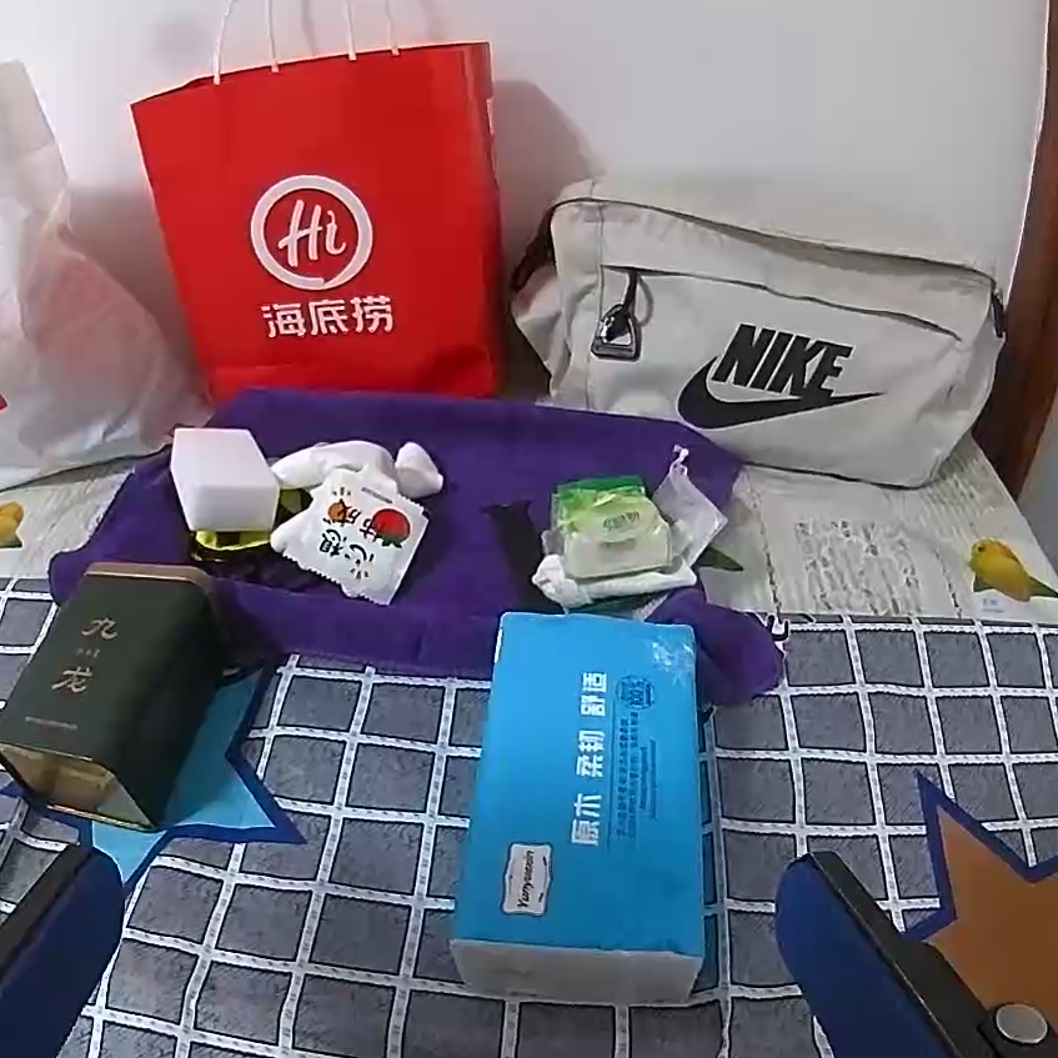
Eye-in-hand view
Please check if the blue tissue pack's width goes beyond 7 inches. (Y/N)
N
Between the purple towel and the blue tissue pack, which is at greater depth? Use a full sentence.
As for the purple towel and the blue tissue pack, the farther away is the purple towel.
